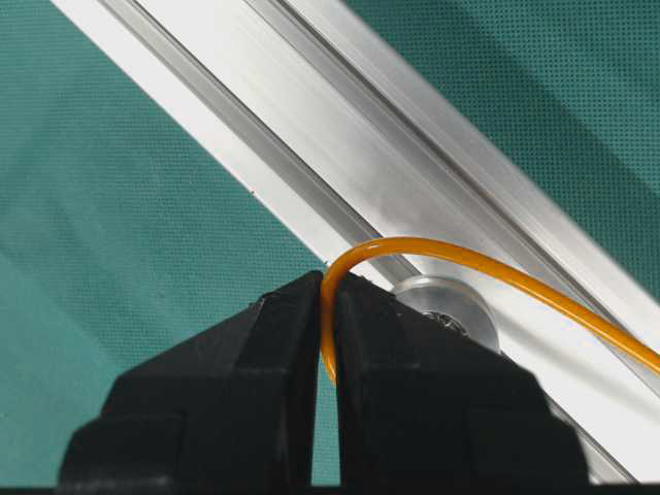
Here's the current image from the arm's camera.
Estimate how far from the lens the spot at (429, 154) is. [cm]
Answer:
approx. 18.9 cm
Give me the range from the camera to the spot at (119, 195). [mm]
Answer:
approx. 241 mm
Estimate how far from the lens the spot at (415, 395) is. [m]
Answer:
approx. 0.079 m
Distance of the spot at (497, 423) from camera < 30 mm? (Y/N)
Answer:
N
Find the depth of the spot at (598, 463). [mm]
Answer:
approx. 203 mm
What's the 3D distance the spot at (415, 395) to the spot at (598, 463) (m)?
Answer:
approx. 0.151 m
